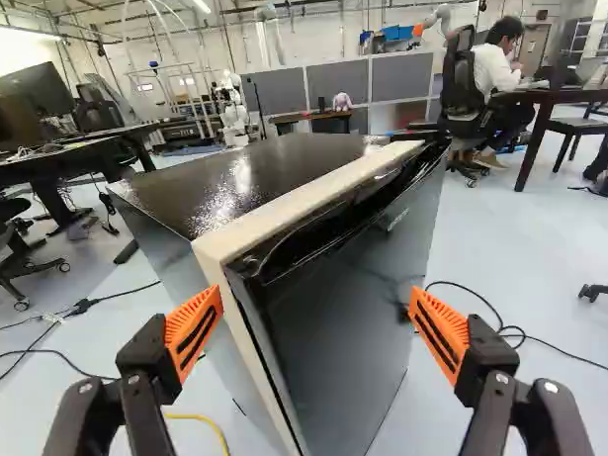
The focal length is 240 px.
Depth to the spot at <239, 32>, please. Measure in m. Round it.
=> 6.1 meters
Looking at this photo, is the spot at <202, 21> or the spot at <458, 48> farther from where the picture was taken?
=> the spot at <202, 21>
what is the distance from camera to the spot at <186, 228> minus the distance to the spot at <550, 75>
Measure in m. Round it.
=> -1.4 meters
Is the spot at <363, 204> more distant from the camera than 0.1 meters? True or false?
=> true
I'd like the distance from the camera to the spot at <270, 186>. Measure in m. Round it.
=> 0.3 meters
